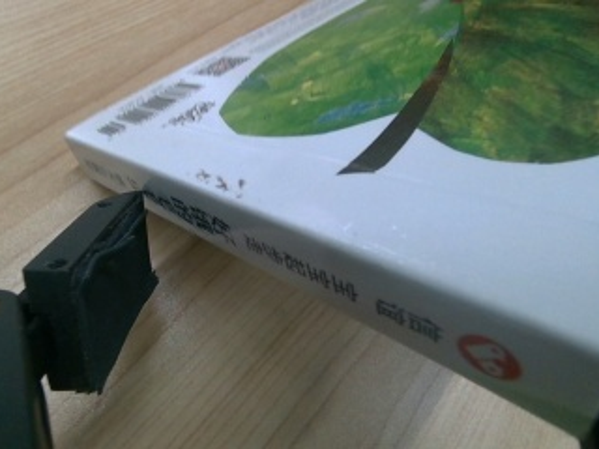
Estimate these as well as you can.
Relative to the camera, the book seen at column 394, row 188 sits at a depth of 78 mm.
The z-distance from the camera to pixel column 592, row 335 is 55 mm.
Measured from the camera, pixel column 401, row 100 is 100 mm away.
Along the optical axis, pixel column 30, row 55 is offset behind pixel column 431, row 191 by 58 mm.
